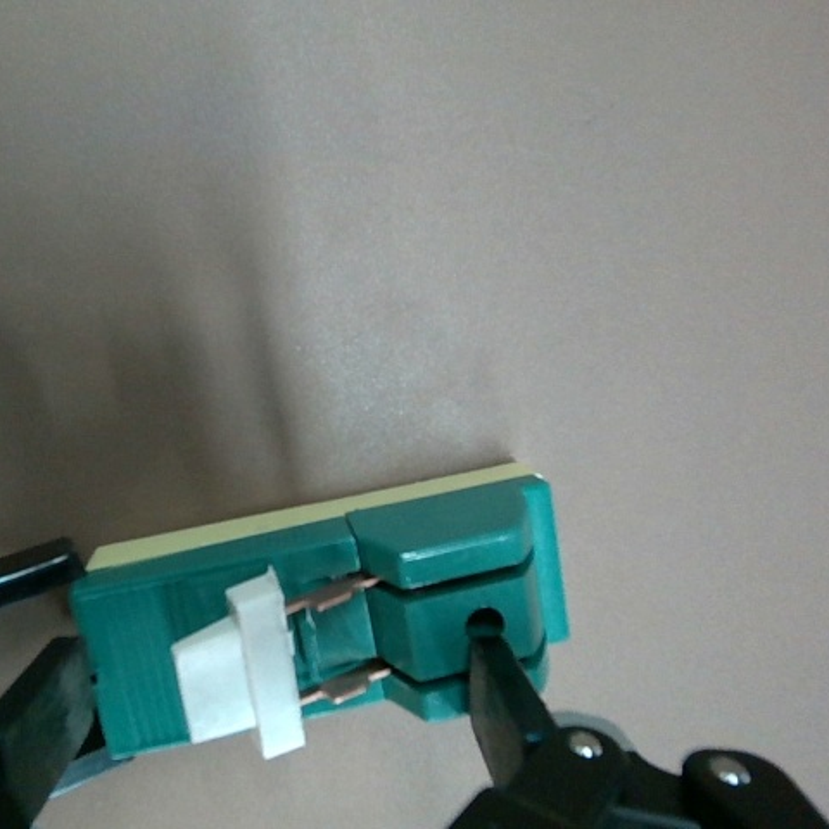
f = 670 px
Taken left-right from the claw, the white sliding handle near [249, 665] is located 4mm to the left.
